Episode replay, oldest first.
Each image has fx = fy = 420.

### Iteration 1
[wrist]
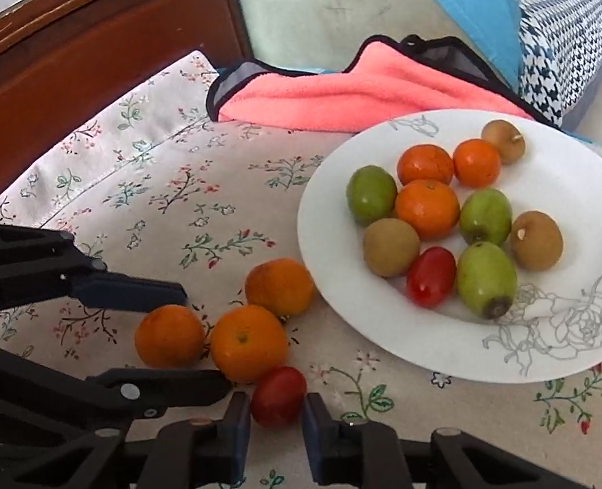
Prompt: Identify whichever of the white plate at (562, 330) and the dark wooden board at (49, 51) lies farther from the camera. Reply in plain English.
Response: The dark wooden board, by depth.


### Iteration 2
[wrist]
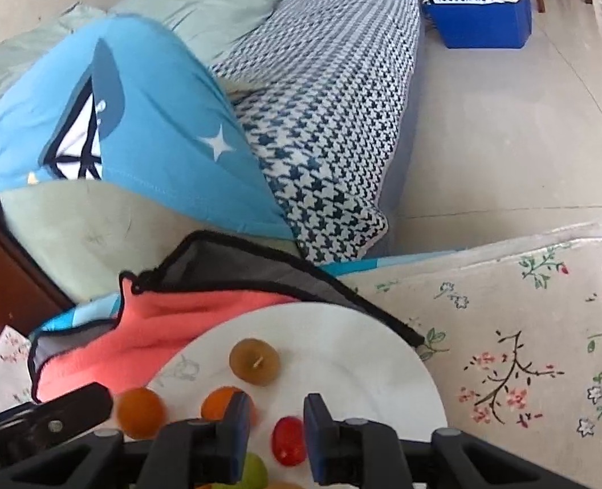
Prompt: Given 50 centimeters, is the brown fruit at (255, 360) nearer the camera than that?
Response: yep

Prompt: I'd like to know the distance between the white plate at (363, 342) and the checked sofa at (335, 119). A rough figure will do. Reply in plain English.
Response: Best guess: 37 centimeters.

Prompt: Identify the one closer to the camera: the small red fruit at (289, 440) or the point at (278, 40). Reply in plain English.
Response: That would be the small red fruit at (289, 440).

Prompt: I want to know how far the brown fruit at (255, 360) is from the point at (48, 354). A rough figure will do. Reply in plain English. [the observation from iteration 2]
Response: They're about 23 centimeters apart.

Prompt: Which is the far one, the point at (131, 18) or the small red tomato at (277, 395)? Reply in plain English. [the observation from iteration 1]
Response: Looks like the point at (131, 18).

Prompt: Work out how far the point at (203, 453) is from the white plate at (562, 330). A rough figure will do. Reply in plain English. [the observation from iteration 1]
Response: About 15 centimeters.

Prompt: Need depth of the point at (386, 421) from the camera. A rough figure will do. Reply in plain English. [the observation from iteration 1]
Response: It's roughly 15 centimeters from the lens.

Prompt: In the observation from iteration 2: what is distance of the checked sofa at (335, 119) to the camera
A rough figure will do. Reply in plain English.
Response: The checked sofa at (335, 119) sits about 53 centimeters away.

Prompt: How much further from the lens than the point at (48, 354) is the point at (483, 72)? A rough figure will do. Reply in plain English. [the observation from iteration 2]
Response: by 90 centimeters

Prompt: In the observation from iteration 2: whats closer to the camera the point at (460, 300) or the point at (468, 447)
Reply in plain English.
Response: The point at (468, 447) is closer.

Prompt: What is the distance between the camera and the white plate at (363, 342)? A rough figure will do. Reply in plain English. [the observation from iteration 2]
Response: I'd estimate 22 centimeters.

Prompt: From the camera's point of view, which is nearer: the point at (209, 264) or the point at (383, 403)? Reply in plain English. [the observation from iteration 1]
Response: Closer: the point at (383, 403)

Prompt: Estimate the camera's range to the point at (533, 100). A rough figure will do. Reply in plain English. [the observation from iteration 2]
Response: 100 centimeters or so.

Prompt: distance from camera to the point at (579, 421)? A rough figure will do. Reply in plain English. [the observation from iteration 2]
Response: Close to 16 centimeters.

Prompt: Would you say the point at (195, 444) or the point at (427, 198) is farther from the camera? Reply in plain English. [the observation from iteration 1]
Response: The point at (427, 198), I'd say.

